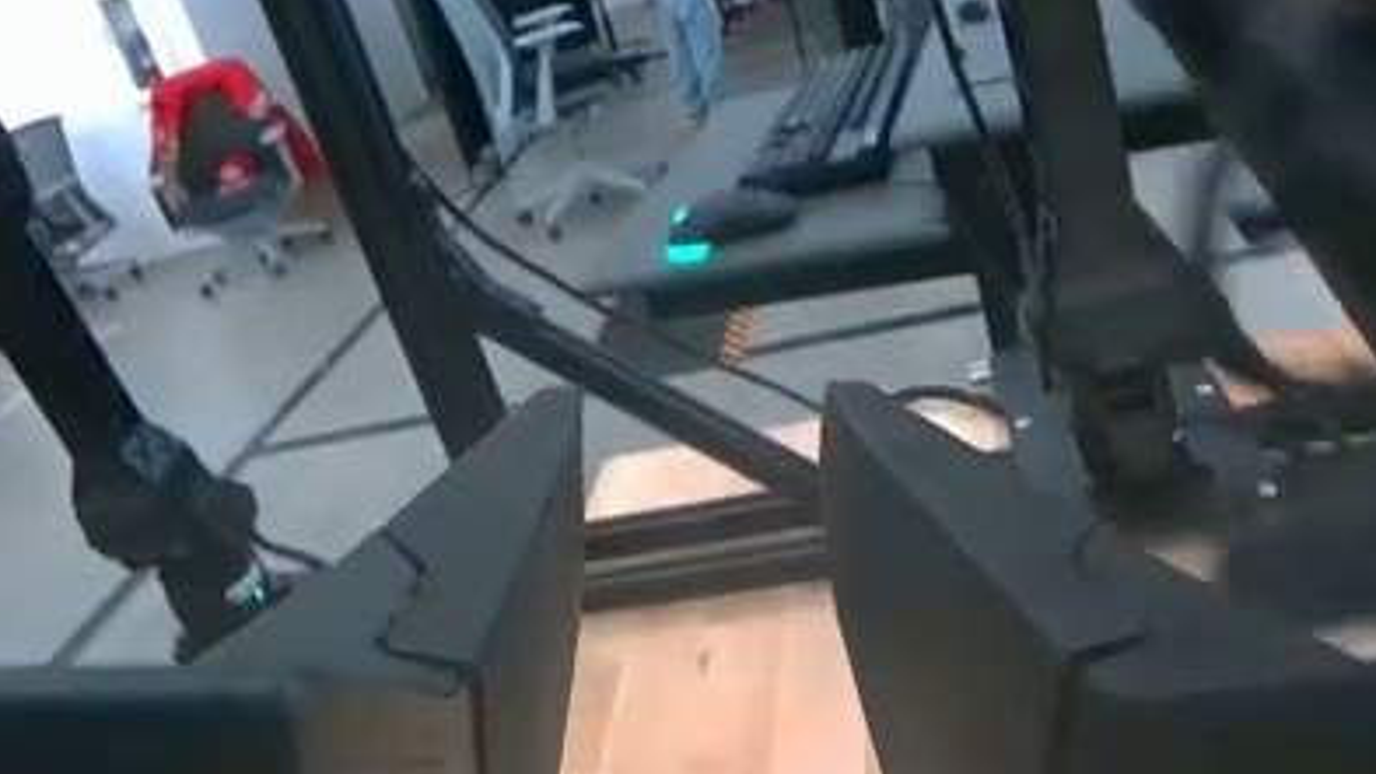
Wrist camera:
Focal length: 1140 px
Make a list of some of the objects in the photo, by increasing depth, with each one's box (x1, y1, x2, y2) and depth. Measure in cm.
black computer mouse: [669, 189, 798, 245]; 104.8 cm
black keyboard: [739, 32, 924, 196]; 114.0 cm
red jacket: [151, 60, 322, 186]; 516.2 cm
gray office chair: [165, 91, 336, 301]; 528.5 cm

